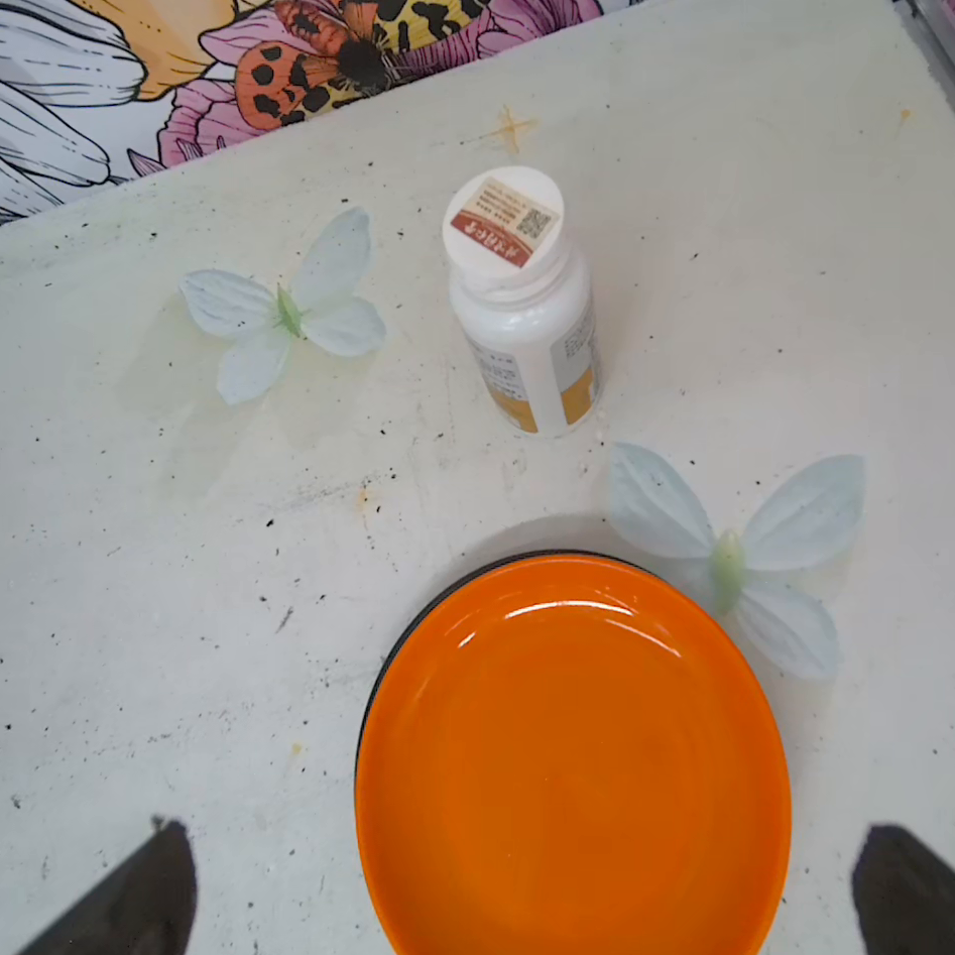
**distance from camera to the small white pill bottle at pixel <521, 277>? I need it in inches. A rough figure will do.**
8in

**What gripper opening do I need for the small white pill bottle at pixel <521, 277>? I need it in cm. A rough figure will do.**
5cm

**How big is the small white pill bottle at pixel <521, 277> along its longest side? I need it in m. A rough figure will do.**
0.10m

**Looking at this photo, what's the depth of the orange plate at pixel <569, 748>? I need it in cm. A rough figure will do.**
26cm

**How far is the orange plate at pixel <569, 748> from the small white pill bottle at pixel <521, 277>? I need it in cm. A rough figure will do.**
16cm

